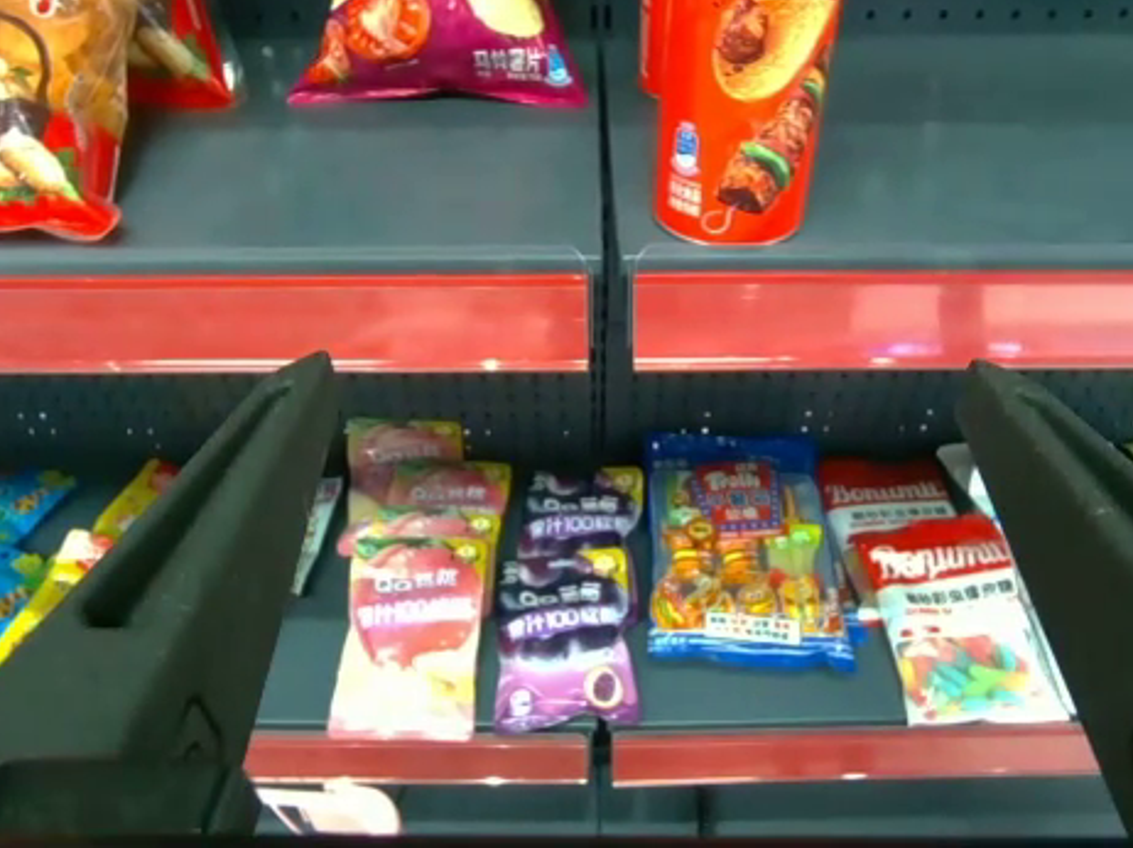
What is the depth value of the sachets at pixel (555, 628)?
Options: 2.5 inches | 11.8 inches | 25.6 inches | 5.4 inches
25.6 inches
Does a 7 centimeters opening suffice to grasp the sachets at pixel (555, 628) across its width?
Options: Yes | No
No
